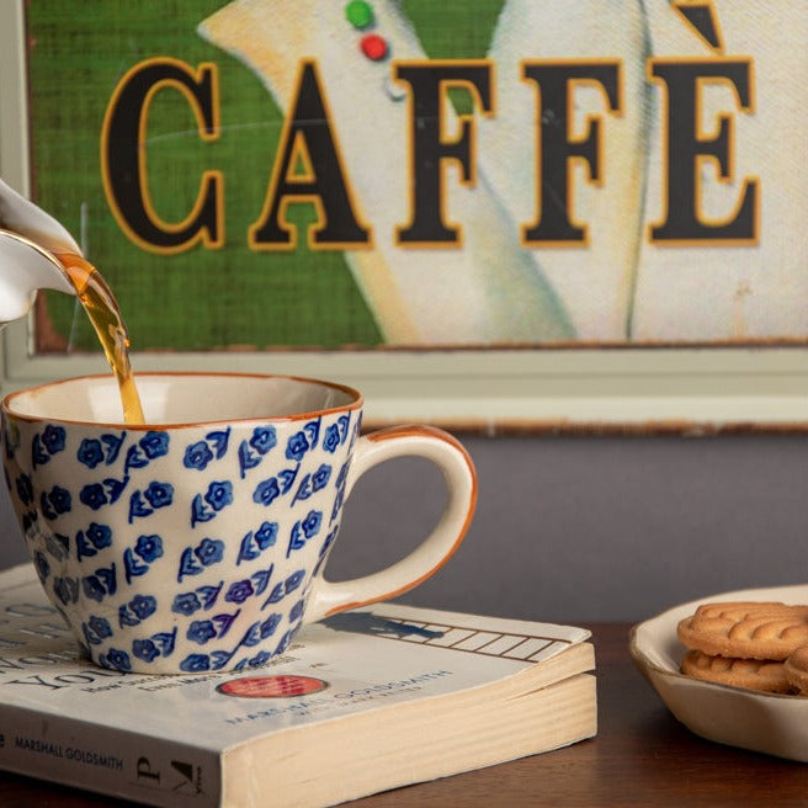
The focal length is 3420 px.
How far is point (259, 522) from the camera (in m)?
0.933
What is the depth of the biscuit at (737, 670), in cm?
94.8
